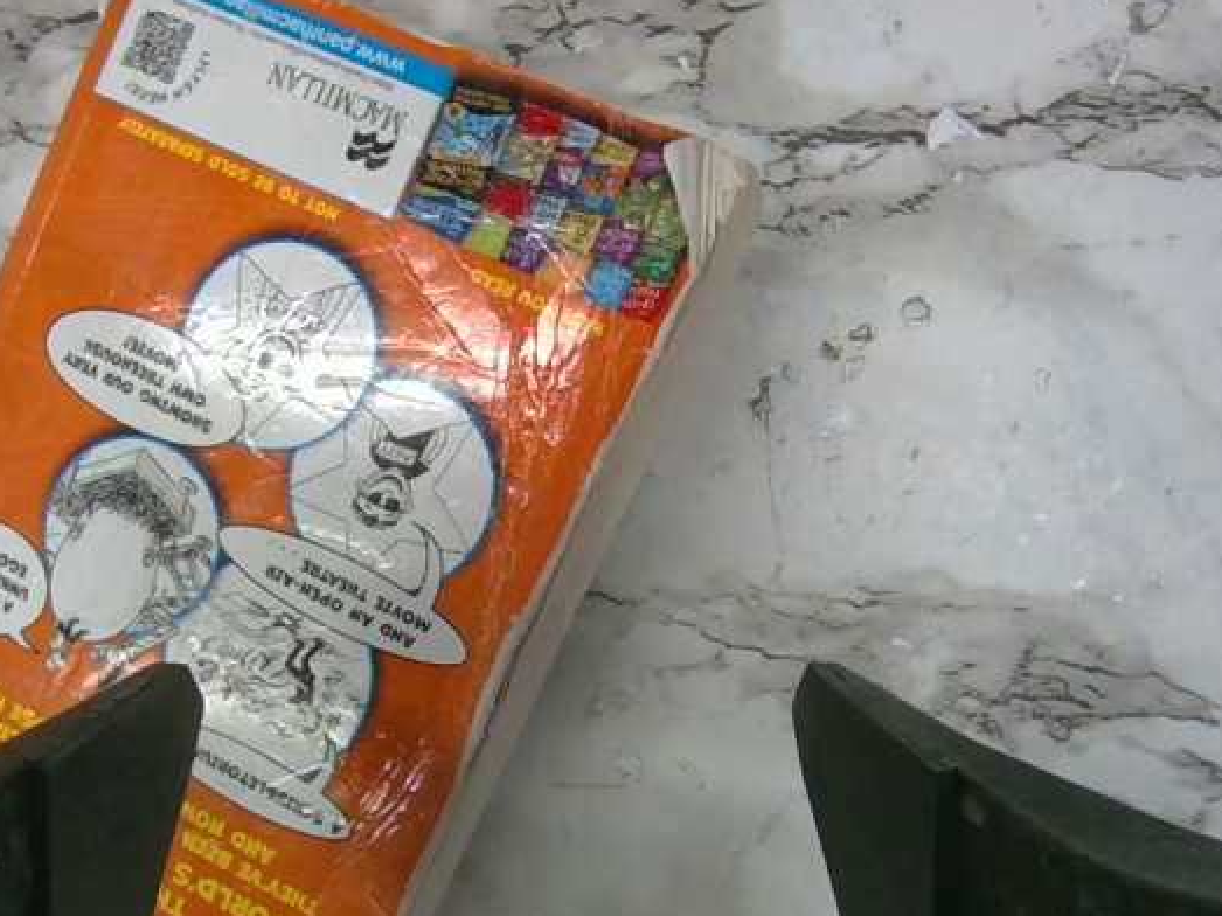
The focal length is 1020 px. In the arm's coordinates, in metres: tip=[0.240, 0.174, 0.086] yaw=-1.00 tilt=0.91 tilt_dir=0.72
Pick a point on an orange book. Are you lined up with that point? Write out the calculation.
Orange book: at (351, 304)
Where the gripper would land if it went straight down: (525, 665)
Offset right in the picture ≈ -0.031 m
Offset up in the picture ≈ 0.064 m
Picture right, in the arm's axes = (cos(yaw), sin(yaw)) = (cos(-1.00), sin(-1.00)) = (0.540, -0.841)
Picture up, in the arm's axes = (-sin(yaw), cos(yaw)) = (0.841, 0.540)
Move = offset right * picture right + offset up * picture up = -0.031 * (0.540, -0.841) + 0.064 * (0.841, 0.540) = (0.037, 0.061) m
Goal = tip + move = (0.240, 0.174) + (0.037, 0.061) = (0.277, 0.235) m
Length of the move = sqrt(0.037^2 + 0.061^2) = 0.071 m
Lined up (within 0.02 m)? 0.071 >= 0.02, so no
